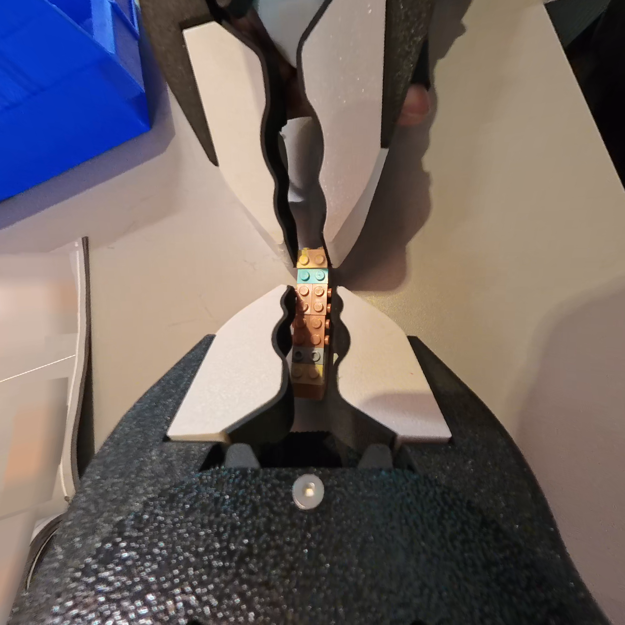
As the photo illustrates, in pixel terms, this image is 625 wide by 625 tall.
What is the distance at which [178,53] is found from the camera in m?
0.09

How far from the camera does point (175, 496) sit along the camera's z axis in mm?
48

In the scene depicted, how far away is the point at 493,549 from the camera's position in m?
0.04

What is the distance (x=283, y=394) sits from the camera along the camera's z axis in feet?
0.23

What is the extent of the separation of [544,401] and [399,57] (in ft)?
0.48

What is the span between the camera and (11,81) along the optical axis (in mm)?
162

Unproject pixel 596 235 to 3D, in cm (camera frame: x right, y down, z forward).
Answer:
(13.9, -3.7, 12.8)

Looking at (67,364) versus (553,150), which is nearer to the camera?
(553,150)

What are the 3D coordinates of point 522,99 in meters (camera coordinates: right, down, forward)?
(0.122, -0.124, 0.153)

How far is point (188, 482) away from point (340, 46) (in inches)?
4.87

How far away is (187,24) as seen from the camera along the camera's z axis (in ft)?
0.29

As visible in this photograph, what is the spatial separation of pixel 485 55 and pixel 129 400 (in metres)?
0.31

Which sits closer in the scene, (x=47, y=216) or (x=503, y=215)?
(x=503, y=215)

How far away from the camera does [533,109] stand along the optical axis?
0.15m

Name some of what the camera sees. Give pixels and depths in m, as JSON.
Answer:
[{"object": "blue bin", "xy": [67, 101], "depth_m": 0.181}]

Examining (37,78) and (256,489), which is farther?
(37,78)

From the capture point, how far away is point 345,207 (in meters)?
0.11

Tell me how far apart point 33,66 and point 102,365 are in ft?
0.61
